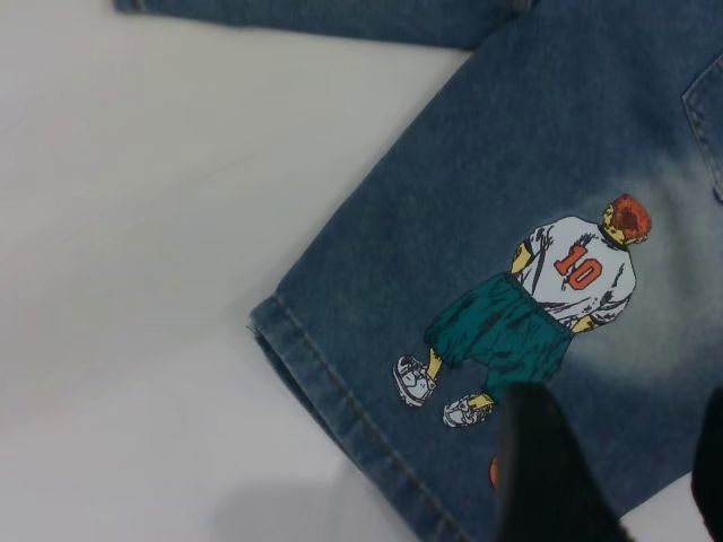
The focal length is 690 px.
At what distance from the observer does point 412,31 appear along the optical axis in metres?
0.406

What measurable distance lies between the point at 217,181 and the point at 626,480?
260 millimetres

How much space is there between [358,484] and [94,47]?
27.8 centimetres

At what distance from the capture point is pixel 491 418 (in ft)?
1.143

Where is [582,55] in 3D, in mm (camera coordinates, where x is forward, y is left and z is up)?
(385, -118, 124)

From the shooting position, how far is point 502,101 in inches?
15.32

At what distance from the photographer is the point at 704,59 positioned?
1.287 feet

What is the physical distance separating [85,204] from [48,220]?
0.020m

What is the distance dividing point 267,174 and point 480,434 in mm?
178

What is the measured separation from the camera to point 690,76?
38.9cm

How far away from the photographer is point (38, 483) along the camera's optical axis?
326 mm

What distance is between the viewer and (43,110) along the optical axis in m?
0.377

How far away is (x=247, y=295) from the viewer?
0.360 m

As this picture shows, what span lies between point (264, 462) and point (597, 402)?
0.553 ft

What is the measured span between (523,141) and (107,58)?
23.5 cm

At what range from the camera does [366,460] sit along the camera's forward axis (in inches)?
13.26

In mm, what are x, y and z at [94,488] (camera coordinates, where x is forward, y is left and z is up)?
(328, 129, -98)

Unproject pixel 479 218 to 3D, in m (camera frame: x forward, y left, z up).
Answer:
(0.372, -0.060, 0.033)
